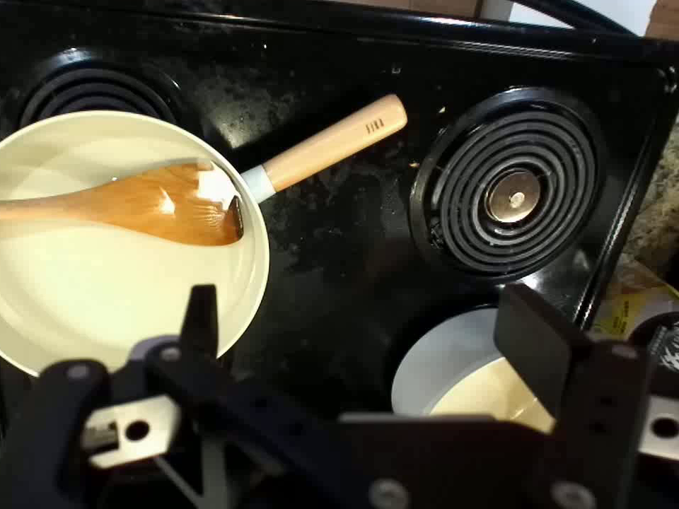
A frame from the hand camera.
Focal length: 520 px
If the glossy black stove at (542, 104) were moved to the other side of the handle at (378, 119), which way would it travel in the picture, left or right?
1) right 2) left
2
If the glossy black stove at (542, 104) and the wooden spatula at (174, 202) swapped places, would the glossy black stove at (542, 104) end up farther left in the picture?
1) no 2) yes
2
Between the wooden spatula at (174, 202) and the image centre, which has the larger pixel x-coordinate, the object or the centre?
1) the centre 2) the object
1
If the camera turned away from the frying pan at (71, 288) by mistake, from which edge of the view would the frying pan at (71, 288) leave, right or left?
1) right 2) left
2
